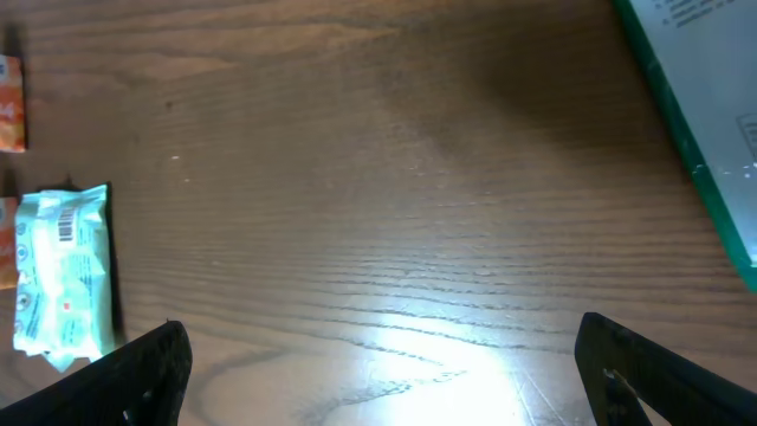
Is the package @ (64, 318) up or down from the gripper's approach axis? It's down in the gripper's frame.
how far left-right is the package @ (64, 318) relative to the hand I'd say 22.3 cm to the left.
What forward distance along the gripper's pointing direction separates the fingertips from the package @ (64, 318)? 14.2 cm more.
